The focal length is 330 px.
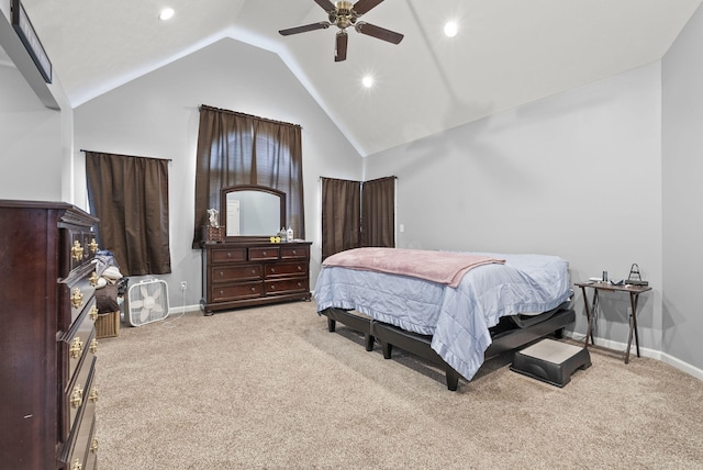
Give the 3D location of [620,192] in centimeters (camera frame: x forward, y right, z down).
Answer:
(325, 264, -42)

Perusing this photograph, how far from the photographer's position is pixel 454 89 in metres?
4.44

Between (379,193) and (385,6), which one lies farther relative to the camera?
(379,193)

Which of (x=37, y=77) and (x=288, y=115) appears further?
(x=288, y=115)

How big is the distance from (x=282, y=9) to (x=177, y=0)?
1855 millimetres

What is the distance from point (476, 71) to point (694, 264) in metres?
2.92

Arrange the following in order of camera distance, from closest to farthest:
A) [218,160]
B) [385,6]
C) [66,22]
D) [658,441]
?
1. [658,441]
2. [66,22]
3. [385,6]
4. [218,160]

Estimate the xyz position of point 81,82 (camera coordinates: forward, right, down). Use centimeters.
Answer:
(351, -286, -162)

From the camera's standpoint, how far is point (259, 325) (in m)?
3.98

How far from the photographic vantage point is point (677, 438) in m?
1.84

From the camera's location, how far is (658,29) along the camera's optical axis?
111 inches

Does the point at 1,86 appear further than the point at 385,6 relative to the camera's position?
No

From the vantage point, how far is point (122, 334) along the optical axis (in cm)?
368

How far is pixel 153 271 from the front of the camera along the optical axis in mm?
4438

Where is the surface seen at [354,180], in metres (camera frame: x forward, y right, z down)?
(6.54, 0.05, -1.08)

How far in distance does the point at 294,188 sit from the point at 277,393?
3.88 m

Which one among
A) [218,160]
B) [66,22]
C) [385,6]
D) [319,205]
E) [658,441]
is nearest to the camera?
[658,441]

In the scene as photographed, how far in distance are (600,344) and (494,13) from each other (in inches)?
139

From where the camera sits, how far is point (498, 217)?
4.35 meters

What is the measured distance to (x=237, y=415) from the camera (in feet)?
6.79

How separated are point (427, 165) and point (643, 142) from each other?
273cm

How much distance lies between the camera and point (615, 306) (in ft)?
10.8

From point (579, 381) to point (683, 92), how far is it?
2534 mm
